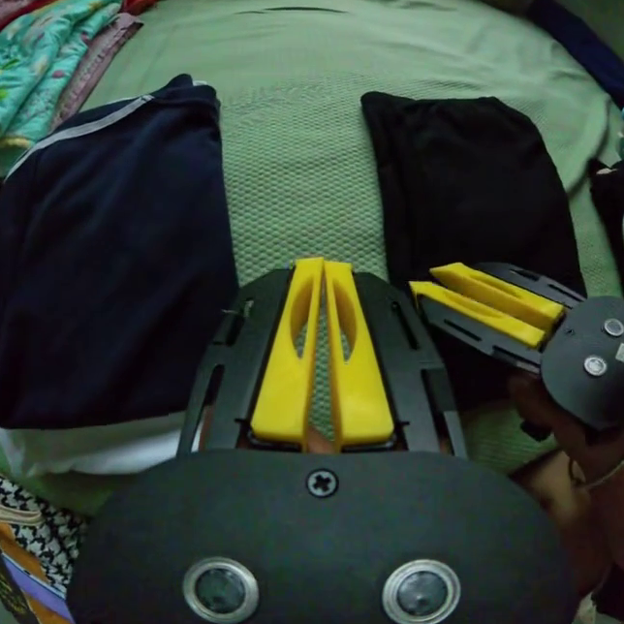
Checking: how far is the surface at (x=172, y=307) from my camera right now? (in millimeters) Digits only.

179

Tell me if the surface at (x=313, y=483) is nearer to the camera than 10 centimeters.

Yep

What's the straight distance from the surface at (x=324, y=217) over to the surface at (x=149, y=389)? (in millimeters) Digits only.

204

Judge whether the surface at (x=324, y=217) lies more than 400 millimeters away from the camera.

Nope

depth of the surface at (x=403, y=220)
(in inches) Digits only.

9.9

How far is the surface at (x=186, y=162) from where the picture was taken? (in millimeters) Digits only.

189

